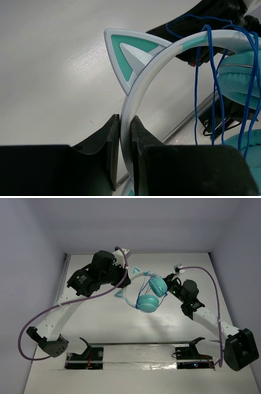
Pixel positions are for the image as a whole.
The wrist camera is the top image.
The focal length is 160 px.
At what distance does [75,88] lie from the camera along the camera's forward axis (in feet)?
1.49

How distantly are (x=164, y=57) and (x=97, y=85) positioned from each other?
37.0 centimetres

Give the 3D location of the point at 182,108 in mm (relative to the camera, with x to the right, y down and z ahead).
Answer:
(174, 29, 546)

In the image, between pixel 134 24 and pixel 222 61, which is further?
pixel 134 24

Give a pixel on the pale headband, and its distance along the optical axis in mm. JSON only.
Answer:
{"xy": [163, 53], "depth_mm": 124}

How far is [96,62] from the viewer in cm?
47.5

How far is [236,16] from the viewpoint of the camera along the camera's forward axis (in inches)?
7.70

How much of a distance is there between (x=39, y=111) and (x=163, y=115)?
0.37m

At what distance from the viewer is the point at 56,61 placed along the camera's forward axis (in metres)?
0.45

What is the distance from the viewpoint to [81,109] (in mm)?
455

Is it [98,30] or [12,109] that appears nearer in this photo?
[12,109]

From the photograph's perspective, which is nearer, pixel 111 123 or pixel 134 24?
pixel 111 123

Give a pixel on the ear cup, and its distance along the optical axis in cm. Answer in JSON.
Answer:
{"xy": [240, 77], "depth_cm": 13.4}

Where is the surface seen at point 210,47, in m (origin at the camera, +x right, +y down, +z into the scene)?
(0.065, -0.044, 0.130)

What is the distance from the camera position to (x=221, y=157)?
32 mm

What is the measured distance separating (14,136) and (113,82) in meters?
0.30

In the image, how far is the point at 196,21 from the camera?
0.737 ft

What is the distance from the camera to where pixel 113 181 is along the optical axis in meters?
0.10

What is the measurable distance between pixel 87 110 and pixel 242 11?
1.308 feet
